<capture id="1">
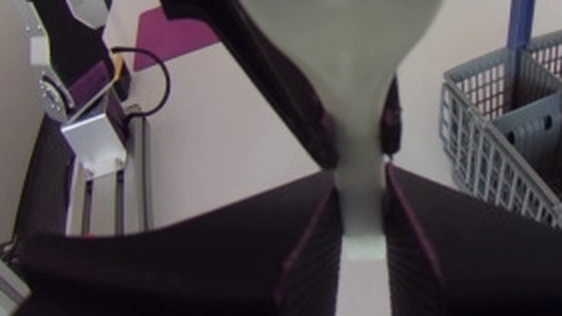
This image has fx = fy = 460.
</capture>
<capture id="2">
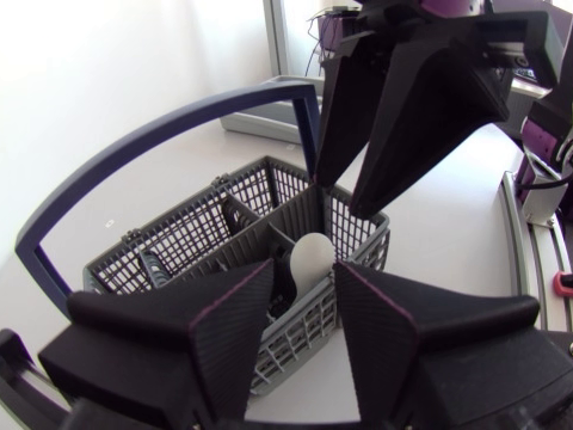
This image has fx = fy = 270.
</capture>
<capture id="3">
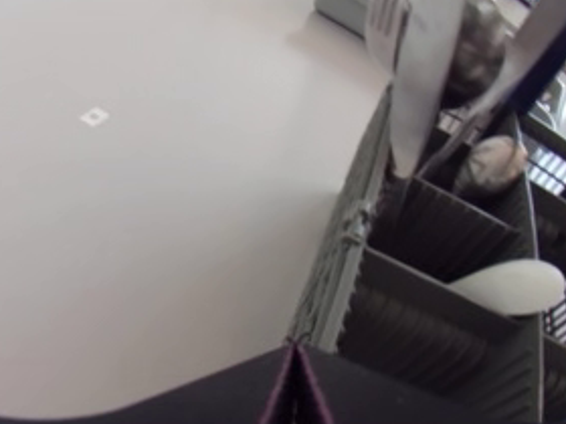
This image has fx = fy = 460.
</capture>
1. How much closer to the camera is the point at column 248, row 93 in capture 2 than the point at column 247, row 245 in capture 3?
13.9 centimeters.
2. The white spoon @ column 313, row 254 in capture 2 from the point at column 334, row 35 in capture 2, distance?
131.4 centimeters.
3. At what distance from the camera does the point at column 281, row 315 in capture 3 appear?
25.2 centimeters.
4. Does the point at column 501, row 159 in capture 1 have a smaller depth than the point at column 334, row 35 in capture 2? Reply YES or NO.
YES.
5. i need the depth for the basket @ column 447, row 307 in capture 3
17.5 centimeters.
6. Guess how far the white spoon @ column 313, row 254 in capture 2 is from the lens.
16.9 centimeters.
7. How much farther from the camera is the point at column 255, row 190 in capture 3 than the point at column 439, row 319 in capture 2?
27.1 centimeters.
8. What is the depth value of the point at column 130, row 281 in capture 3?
23.8 centimeters.
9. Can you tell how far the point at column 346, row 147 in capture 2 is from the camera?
15.6 centimeters.
